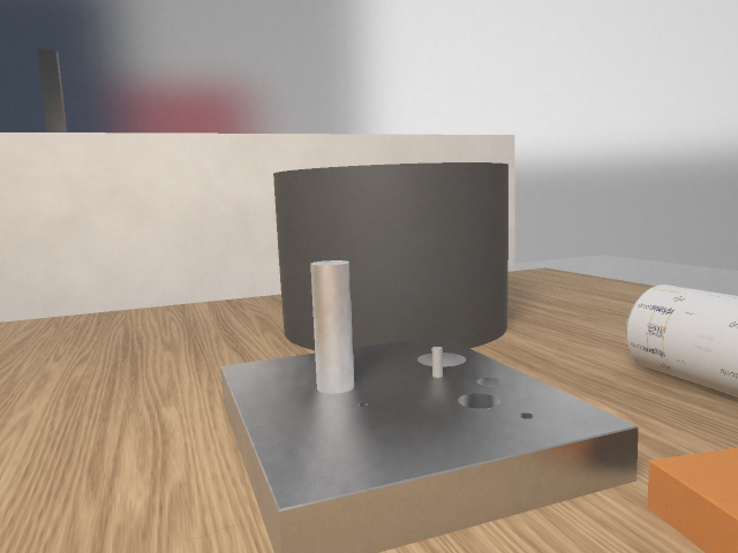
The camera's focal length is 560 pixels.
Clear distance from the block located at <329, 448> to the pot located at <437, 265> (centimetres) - 3.3 cm
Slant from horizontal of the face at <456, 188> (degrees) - 90°
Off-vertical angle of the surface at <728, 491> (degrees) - 90°
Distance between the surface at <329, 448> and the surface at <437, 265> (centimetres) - 20.7 cm
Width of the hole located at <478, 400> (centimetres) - 1.8 cm
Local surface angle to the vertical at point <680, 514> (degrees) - 0°
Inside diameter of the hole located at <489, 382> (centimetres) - 1.2 cm
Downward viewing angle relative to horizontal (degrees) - 8°
